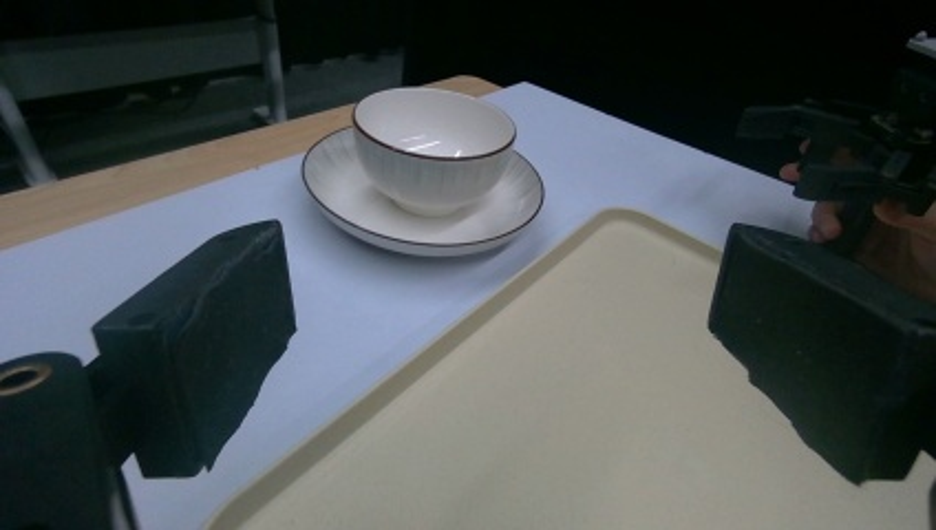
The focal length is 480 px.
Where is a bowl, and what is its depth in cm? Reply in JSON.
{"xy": [433, 135], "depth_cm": 38.3}
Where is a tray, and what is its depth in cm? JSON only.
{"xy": [577, 416], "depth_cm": 24.9}
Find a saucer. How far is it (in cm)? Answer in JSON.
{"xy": [517, 202], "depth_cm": 37.4}
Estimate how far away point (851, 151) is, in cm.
36.1
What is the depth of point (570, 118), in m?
0.573
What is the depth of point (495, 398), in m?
0.250
